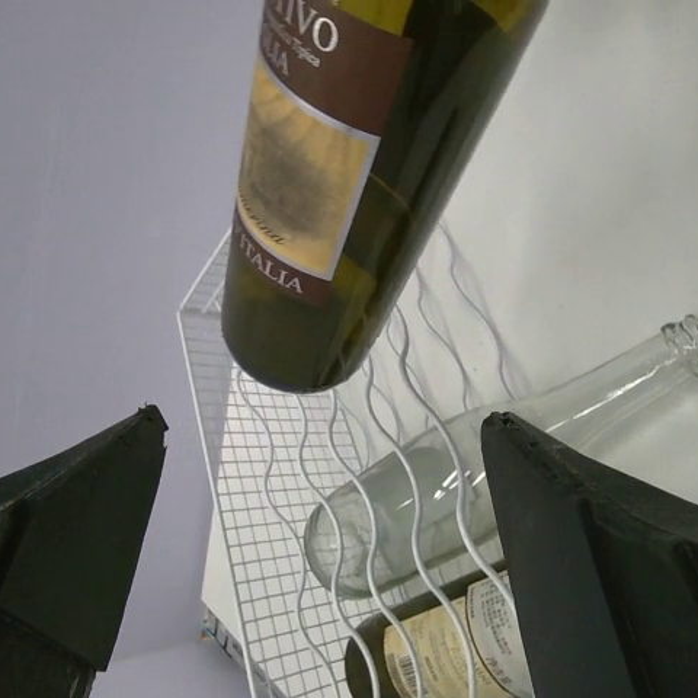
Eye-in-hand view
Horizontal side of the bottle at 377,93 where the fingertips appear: left
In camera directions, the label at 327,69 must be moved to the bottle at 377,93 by 13 millimeters right, 6 millimeters down and 2 millimeters forward.
